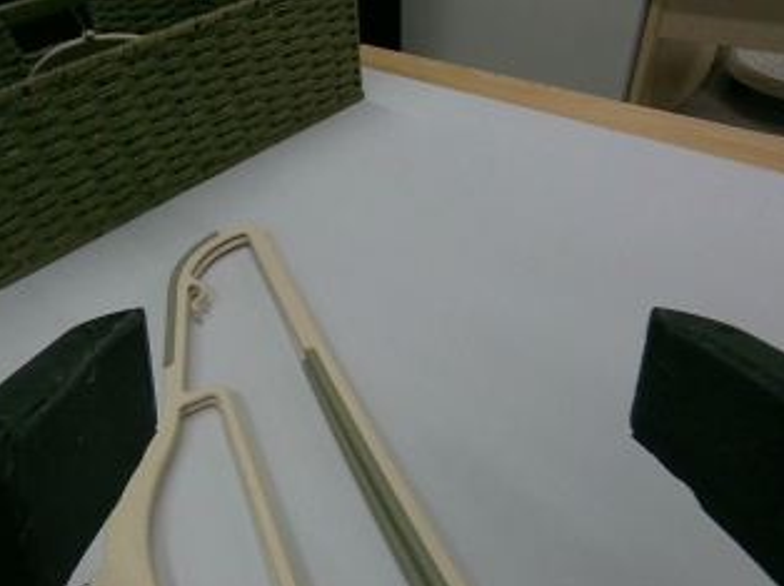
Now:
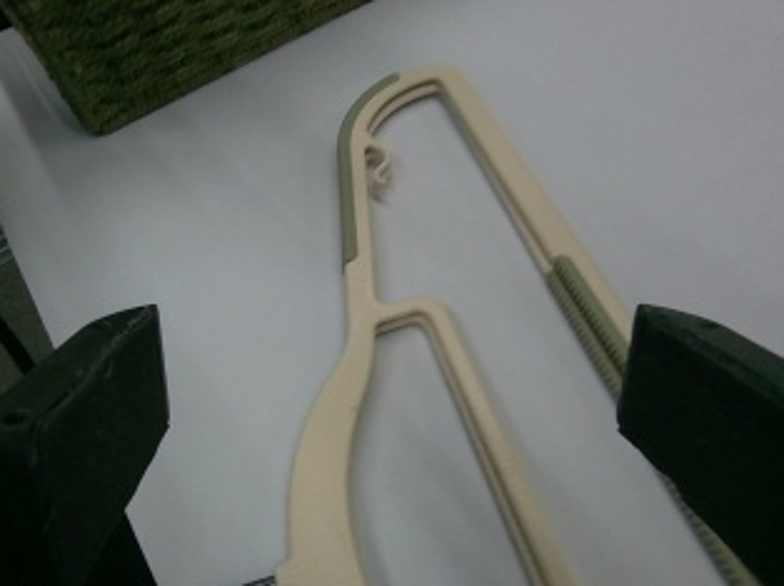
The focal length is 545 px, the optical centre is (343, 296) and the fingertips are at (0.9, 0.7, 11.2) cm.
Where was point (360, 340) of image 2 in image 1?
[168, 419]
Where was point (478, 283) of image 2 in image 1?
[258, 374]
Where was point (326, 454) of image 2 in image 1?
[136, 500]
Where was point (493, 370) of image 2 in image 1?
[260, 433]
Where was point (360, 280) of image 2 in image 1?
[174, 378]
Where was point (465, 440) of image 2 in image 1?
[240, 490]
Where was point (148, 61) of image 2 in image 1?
[31, 233]
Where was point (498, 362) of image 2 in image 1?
[264, 427]
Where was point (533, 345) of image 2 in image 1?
[289, 413]
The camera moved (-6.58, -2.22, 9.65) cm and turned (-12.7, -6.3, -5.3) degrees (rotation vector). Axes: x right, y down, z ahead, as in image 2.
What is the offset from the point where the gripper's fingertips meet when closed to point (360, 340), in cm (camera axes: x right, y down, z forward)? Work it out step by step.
Same point in image 1: (168, 419)
Lens distortion: small
Without the rotation = (168, 419) rotated by (12.7, 6.3, 5.3) degrees = (231, 281)
Disparity in x = 231 - 360 = -129 px
Pixels from centre = 231 - 343 = -112 px
Depth = (focal length * move right - pixels from centre * move ahead) / disparity = (545 * (-6.58) - (-112) * 9.65) / (-129) = (-3586.1 - (-1080.8)) / (-129) = -2505.3 / (-129) = 19.4 cm
Right of the camera = (x - centre x) * depth / focal length = (360 - 343) * 19.4 / 545 = 0.6 cm
Down from the camera = (y - centre y) * depth / focal length = (340 - 296) * 19.4 / 545 = 1.6 cm
Offset = (right, down, depth) - fingertips = (0.6, 1.6, 19.4) - (0.9, 0.7, 11.2) = (-0.3, 0.9, 8.2) cm
Would the fingertips close on that exact spot? no
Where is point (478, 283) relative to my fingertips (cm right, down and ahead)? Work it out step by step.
Same point in image 1: (258, 374)
Lens distortion: small
Without the rotation = (258, 374) rotated by (12.7, 6.3, 5.3) degrees = (318, 247)
Disparity in x = 318 - 478 = -160 px
Pixels from centre = 318 - 343 = -25 px
Depth = (focal length * move right - pixels from centre * move ahead) / disparity = (545 * (-6.58) - (-25) * 9.65) / (-160) = (-3586.1 - (-241.25)) / (-160) = -3344.85 / (-160) = 20.9 cm
Right of the camera = (x - centre x) * depth / focal length = (478 - 343) * 20.9 / 545 = 5.2 cm
Down from the camera = (y - centre y) * depth / focal length = (283 - 296) * 20.9 / 545 = -0.5 cm
Offset = (right, down, depth) - fingertips = (5.2, -0.5, 20.9) - (0.9, 0.7, 11.2) = (4.3, -1.2, 9.7) cm
Would the fingertips close on that exact spot? no
